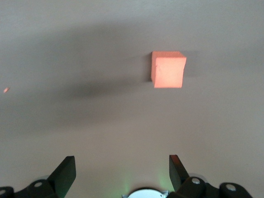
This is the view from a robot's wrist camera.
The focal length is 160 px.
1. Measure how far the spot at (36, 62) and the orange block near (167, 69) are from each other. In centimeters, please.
~29.9 centimeters.
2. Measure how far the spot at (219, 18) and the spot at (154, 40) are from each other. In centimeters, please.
~13.9 centimeters.
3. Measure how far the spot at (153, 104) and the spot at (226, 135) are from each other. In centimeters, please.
~25.5 centimeters.
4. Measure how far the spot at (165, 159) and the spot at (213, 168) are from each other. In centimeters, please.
~18.0 centimeters.
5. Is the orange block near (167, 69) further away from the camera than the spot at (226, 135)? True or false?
False.
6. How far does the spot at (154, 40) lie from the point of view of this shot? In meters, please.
~0.346 meters.
